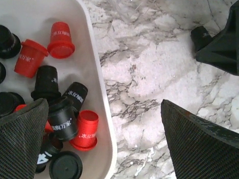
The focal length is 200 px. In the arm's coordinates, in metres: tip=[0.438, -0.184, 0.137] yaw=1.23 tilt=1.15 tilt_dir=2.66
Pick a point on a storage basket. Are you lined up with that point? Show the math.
Storage basket: pixel (93, 53)
Going straight down, the gripper lands at: (78, 113)
Gap right in the image ≈ 0.011 m
Gap up in the image ≈ 0.067 m
Image right, in the arm's axes = (cos(yaw), sin(yaw)) = (cos(1.23), sin(1.23)) = (0.334, 0.942)
Image up, in the arm's axes = (-sin(yaw), cos(yaw)) = (-0.942, 0.334)
Move = gap right × image right + gap up × image up = 0.011 × (0.334, 0.942) + 0.067 × (-0.942, 0.334) = (-0.059, 0.033) m
Goal = tip + move = (0.438, -0.184) + (-0.059, 0.033) = (0.379, -0.151) m
Distance to move = √((-0.059)² + 0.033²) = 0.068 m
Lined up (within 0.02 m)? 0.068 ≥ 0.02, so no
